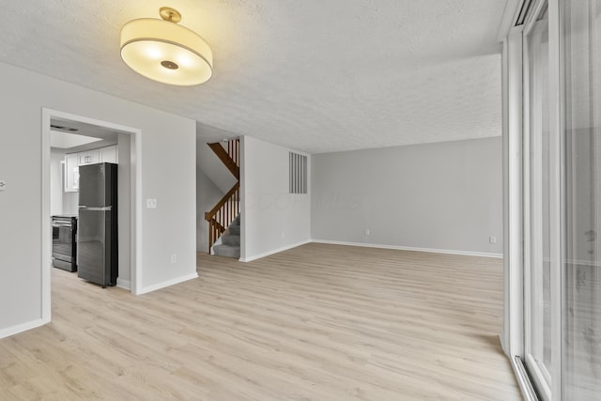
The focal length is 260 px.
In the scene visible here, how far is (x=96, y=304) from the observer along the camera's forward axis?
2.94 metres

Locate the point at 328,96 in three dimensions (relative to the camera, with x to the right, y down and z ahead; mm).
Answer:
(326, -1227, 3082)

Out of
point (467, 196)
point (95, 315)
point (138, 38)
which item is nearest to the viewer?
point (138, 38)

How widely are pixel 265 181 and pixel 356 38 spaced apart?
387 cm

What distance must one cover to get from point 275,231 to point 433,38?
4634 mm

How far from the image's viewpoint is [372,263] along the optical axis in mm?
4875

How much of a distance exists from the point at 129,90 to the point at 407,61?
2.87 metres

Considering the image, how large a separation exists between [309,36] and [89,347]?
9.65ft

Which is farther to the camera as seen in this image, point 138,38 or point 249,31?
point 249,31

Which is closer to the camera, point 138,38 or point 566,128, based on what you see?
point 566,128

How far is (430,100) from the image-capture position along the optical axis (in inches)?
128

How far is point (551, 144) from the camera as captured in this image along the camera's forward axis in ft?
4.04

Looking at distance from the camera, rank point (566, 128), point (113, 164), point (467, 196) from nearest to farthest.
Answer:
point (566, 128)
point (113, 164)
point (467, 196)

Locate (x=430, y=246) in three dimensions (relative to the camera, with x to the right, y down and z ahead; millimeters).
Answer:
(2956, 1046, 5949)

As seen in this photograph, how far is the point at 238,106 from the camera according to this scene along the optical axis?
11.2ft

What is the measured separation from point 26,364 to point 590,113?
3456mm

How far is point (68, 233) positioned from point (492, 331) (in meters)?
5.98

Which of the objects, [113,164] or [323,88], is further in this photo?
[113,164]

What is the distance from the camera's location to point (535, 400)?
1.44 metres

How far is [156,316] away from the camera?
2.63m

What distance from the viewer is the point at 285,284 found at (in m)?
3.70

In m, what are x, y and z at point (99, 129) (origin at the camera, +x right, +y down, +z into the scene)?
(-2.55, -0.90, 3.32)

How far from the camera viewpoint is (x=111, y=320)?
8.34 feet
